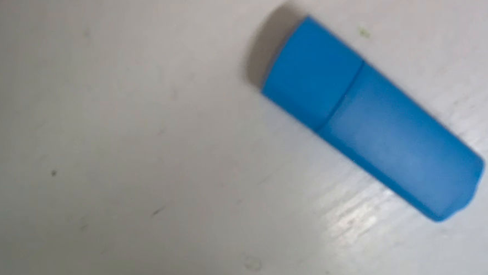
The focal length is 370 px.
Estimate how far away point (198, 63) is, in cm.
7.2
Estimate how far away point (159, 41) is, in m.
0.070
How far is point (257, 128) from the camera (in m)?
0.077
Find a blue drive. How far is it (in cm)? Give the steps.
Pixel: (322, 83)
Opposite edges: (280, 50), (473, 195)
Size in the image = sqrt((473 - 280)^2 + (195 - 50)^2) = 241 px
True size: about 4.8 cm
Depth = focal length * true size / size in the image = 370 * 4.8 / 241 = 7.4 cm
